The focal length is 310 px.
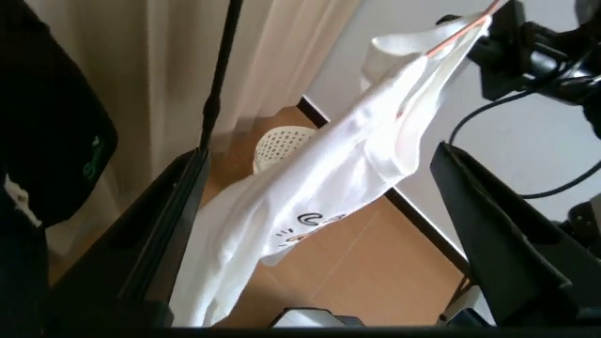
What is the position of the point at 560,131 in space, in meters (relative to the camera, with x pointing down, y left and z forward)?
(-0.137, -0.973, 1.114)

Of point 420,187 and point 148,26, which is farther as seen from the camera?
point 420,187

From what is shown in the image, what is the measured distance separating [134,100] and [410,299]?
1492 millimetres

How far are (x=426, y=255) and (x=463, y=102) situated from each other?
2.867ft

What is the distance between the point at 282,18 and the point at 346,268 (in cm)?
114.2

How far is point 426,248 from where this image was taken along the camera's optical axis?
1.719m

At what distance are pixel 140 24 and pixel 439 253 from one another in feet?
5.812

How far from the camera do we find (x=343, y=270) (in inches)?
58.10

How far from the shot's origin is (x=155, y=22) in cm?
60.6

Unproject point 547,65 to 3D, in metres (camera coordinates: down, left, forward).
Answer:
(-0.131, -0.315, 0.379)

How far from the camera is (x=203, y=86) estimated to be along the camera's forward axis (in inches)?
37.13

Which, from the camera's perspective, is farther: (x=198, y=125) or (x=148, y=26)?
(x=198, y=125)

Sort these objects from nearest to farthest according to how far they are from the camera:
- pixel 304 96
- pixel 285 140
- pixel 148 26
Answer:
pixel 148 26 → pixel 285 140 → pixel 304 96

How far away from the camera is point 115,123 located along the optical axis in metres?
0.774

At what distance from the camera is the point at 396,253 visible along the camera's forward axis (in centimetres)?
163.6

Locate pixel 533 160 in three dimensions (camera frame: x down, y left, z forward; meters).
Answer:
(-0.036, -0.952, 1.212)

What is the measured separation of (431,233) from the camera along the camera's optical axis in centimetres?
172.2

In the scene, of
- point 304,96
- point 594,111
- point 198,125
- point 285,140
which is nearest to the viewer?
point 594,111

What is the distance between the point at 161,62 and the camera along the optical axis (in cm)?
72.6

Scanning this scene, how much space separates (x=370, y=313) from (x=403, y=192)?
666mm

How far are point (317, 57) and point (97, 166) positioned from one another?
1.135m

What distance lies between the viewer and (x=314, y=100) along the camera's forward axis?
1781 mm
